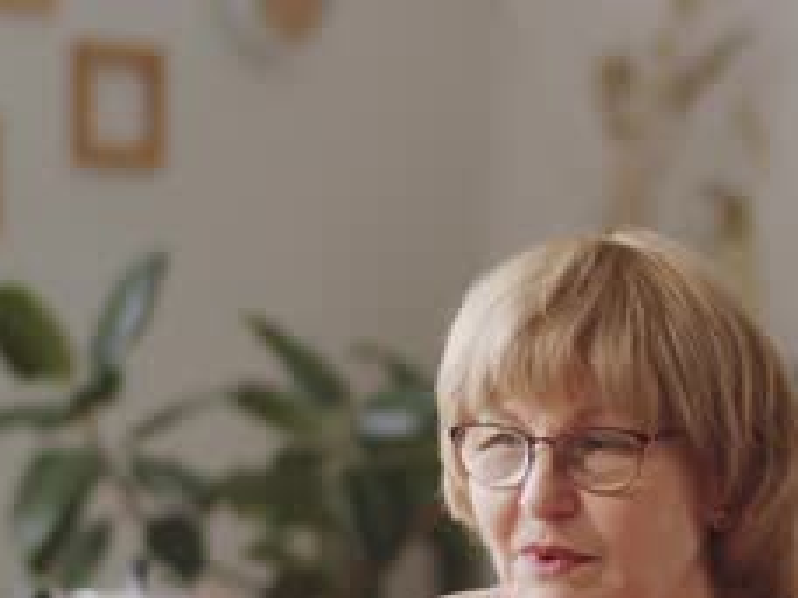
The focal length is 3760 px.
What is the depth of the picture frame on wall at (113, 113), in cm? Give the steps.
Edge pixels: (118, 41), (118, 172)
Physical size ≈ 18.9 cm
Size in the image = 172 − 41 = 131 px
Depth = focal length × physical size / size in the image = 3760 × 18.9 / 131 = 542.5 cm
